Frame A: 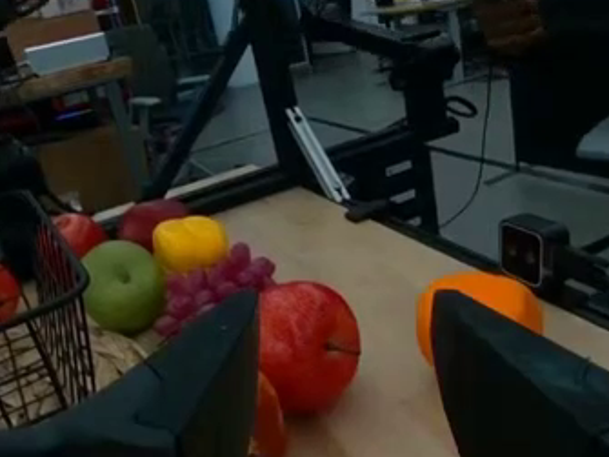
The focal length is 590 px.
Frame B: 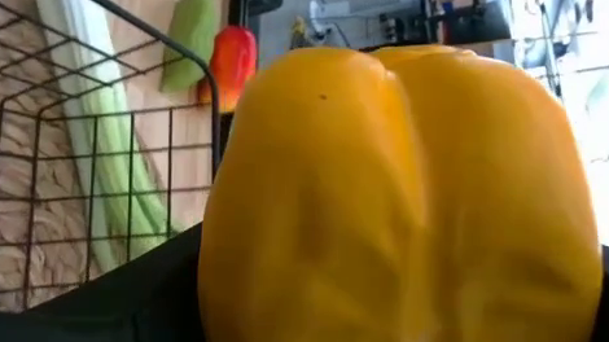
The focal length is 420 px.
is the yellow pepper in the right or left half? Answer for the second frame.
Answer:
right
